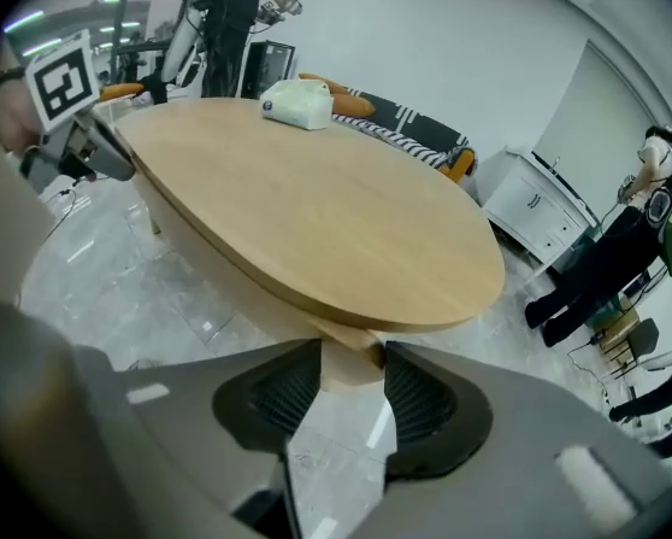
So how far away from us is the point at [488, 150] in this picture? 49.0 inches.
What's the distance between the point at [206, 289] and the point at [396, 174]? 23.7 inches.
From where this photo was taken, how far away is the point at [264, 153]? 7.2 inches.
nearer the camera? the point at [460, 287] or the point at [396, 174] The point at [460, 287].
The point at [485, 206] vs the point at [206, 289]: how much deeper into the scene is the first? 28.5 inches.
